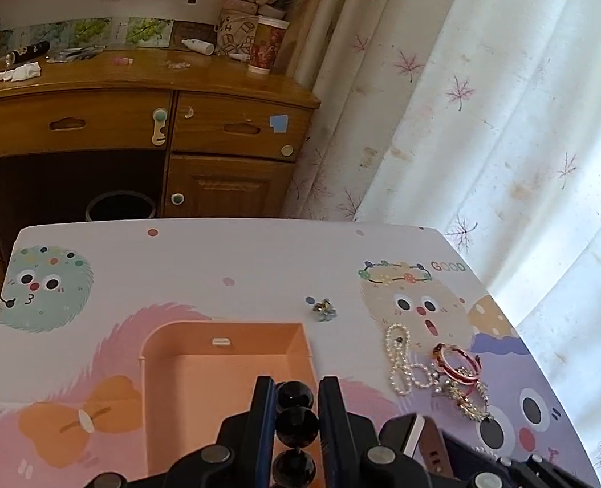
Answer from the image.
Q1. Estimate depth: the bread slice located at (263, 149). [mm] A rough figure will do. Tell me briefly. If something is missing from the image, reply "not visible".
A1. not visible

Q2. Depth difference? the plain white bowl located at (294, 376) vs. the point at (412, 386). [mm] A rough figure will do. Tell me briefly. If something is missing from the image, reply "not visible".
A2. not visible

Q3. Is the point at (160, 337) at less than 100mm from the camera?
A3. No.

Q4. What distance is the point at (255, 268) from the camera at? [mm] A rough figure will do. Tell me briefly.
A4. Measured from the camera, the point at (255, 268) is 395mm away.

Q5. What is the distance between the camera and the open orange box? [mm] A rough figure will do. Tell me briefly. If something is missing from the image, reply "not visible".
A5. The open orange box lies at roughly 277mm from the camera.

